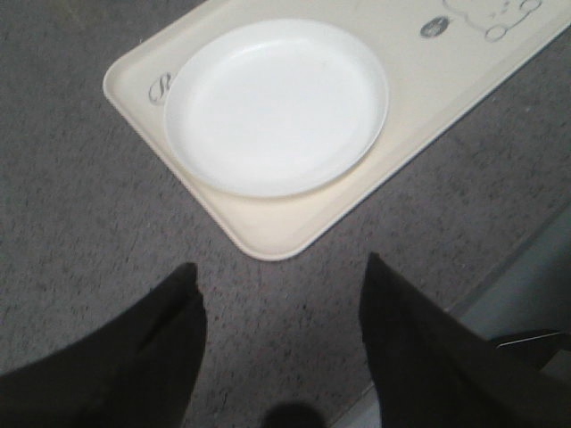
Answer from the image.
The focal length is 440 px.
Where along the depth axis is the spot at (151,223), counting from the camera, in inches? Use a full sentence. The camera sees the spot at (151,223) at a depth of 13.4 in.
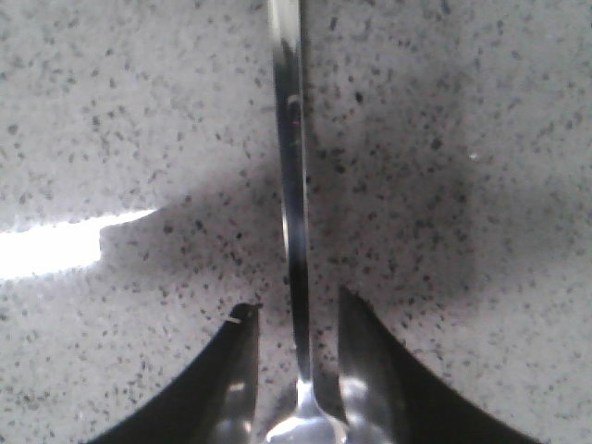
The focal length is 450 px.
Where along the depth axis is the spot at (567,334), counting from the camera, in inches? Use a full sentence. The camera sees the spot at (567,334) at a depth of 6.2 in.
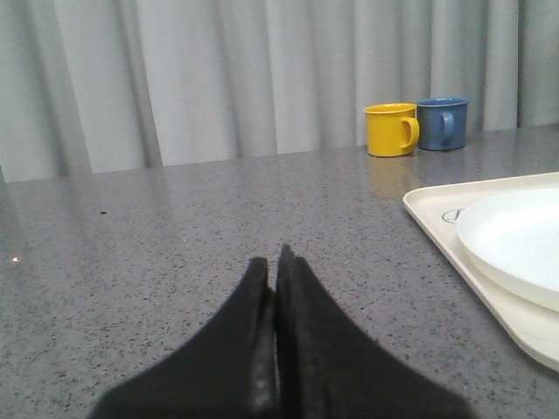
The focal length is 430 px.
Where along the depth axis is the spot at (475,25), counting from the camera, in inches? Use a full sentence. The camera sees the spot at (475,25) at a depth of 26.4 in.
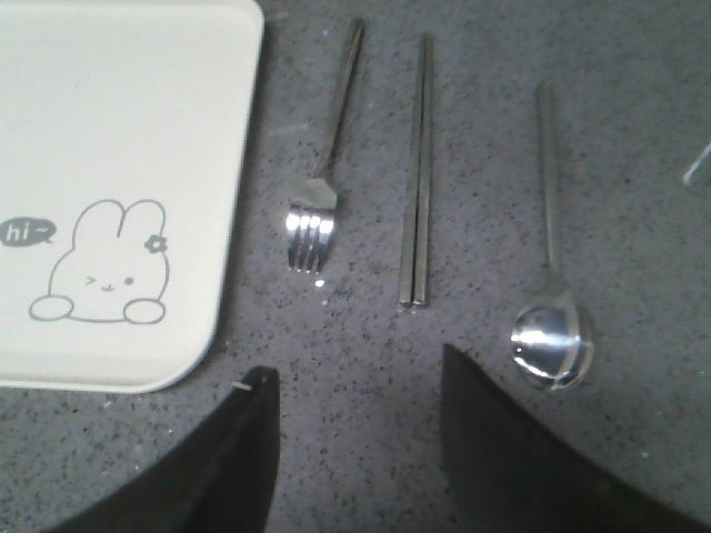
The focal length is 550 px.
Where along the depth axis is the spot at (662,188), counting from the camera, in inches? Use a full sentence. The camera sees the spot at (662,188) at a depth of 11.6 in.
